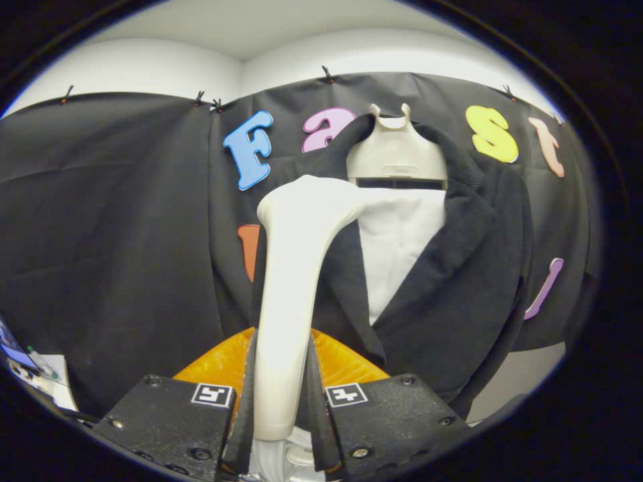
**depth from camera for point column 358, row 316
[cm] Round it.**
25 cm.

**How far from the camera would you say point column 396, row 131 is? [cm] Round it.**
26 cm.

**Point column 205, row 278 is further than point column 271, row 390 by how much? [cm] Round it.**
77 cm.

**Point column 271, row 390 is how far from point column 358, row 316? [cm] Round it.**
18 cm.

**In terms of distance to the camera, which is greater: point column 354, row 277 or point column 185, row 144?**
Point column 185, row 144.

